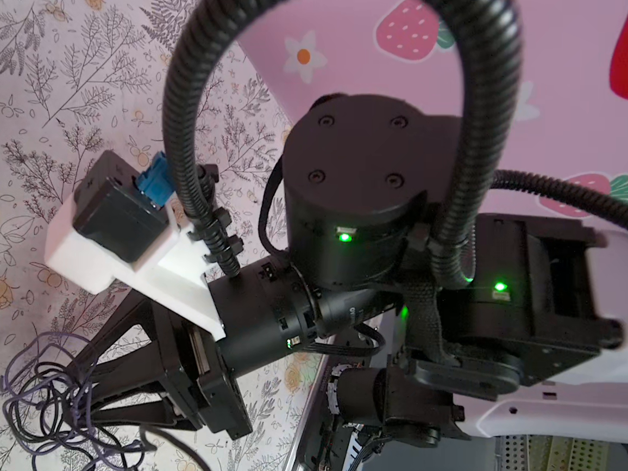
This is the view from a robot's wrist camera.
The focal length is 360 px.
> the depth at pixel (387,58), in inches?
That's 20.7 in.
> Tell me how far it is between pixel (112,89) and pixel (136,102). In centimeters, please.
Roughly 2.4 cm in a straight line.
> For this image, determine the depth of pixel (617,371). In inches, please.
Roughly 8.0 in from the viewpoint.
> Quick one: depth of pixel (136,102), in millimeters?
About 339 mm.
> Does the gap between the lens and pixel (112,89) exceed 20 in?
no
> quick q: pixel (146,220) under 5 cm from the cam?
no
